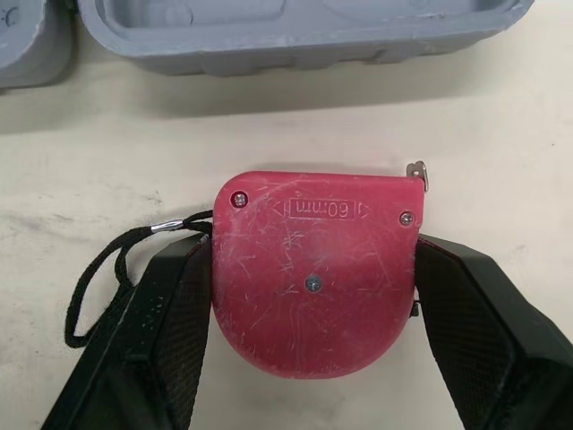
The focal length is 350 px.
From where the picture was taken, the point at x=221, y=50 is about 0.084 m away.
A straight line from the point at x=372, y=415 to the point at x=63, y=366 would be 0.098 m long.
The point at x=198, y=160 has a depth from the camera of 0.108 m.
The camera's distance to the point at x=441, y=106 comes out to 0.112 m.
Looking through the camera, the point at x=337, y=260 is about 0.090 m away.
